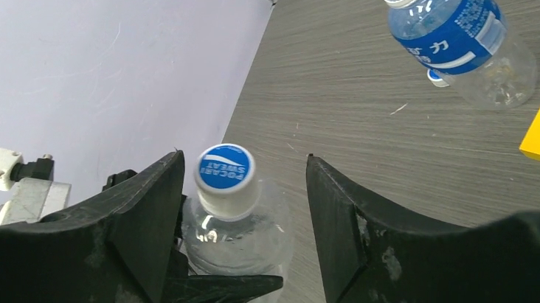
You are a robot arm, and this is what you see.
For the wider bottle at (448, 26) and the cap at (229, 190) to be equally far from the camera by moving only the wider bottle at (448, 26), should the wider bottle at (448, 26) go away from the camera or toward the camera?

toward the camera

If I flick the wider bottle at (448, 26) sideways toward whichever left-or-right border of the image is farthest, does it go left or right?

left

Is less or more of the wider bottle at (448, 26) found on the photo's right half than on its left half?

more

